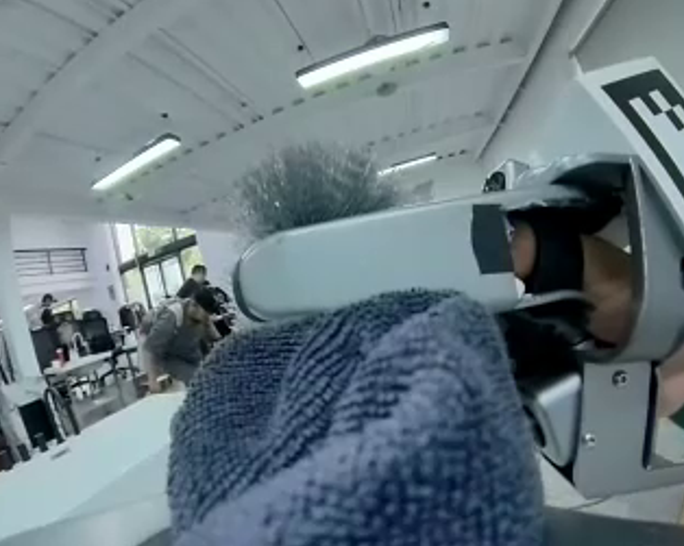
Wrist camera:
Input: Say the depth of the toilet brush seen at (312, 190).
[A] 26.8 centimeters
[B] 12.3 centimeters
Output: [B] 12.3 centimeters
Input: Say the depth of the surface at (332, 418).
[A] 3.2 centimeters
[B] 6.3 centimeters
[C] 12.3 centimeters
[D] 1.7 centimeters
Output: [B] 6.3 centimeters
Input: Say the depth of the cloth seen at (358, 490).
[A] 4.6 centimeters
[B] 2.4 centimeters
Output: [A] 4.6 centimeters
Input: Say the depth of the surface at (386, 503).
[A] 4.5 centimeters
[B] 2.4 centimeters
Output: [A] 4.5 centimeters
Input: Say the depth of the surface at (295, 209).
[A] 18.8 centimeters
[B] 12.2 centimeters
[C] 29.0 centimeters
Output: [B] 12.2 centimeters
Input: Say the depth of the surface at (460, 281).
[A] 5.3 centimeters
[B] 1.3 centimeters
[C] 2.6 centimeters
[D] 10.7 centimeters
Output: [D] 10.7 centimeters
